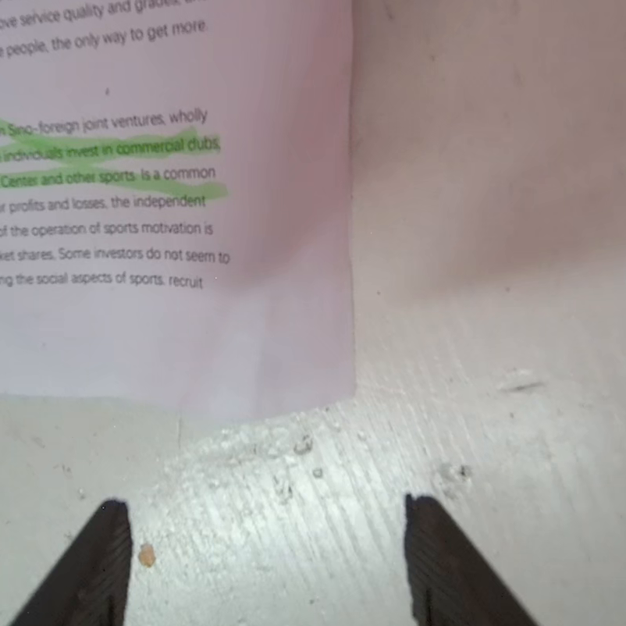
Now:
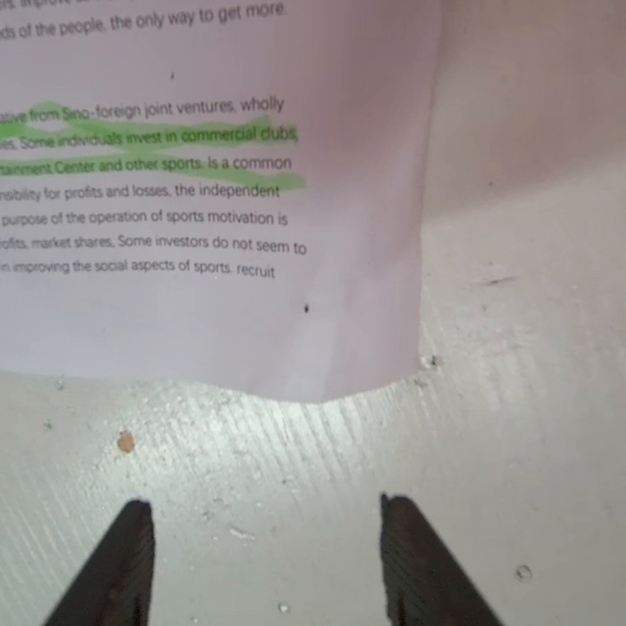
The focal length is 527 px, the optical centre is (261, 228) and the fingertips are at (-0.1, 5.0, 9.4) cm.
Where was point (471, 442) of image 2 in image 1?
[510, 559]
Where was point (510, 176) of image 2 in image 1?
[524, 277]
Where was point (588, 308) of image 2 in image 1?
[622, 415]
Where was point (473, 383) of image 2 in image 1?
[507, 495]
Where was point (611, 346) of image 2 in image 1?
out of view
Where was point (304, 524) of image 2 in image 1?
out of view
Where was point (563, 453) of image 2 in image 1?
[612, 573]
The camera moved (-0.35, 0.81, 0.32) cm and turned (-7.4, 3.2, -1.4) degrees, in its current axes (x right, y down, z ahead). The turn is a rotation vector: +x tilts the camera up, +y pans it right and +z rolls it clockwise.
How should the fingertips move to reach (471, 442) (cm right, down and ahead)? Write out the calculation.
Same point in image 1: (510, 559)
Lens distortion: small, but non-square pixels can throw off triangulation
Depth by eye ≈ 14.7 cm
Right of the camera ≈ 5.9 cm
Down from the camera ≈ 5.6 cm
Offset = (right, down, depth) - fingertips = (5.9, 5.6, 14.7) - (-0.1, 5.0, 9.4) = (6.0, 0.6, 5.3) cm
Would closing now pinch that exact spot? no
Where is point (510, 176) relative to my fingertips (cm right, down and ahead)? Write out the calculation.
Same point in image 1: (524, 277)
Lens distortion: small, but non-square pixels can throw off triangulation
Depth by eye ≈ 12.3 cm
Right of the camera = (x - centre x) · depth / focal length = (510 - 261) · 12.3 / 527 = 5.8 cm
Down from the camera = (y - centre y) · depth / focal length = (176 - 228) · 12.3 / 527 = -1.2 cm
Offset = (right, down, depth) - fingertips = (5.8, -1.2, 12.3) - (-0.1, 5.0, 9.4) = (5.9, -6.2, 2.9) cm
Would closing now pinch that exact spot? no
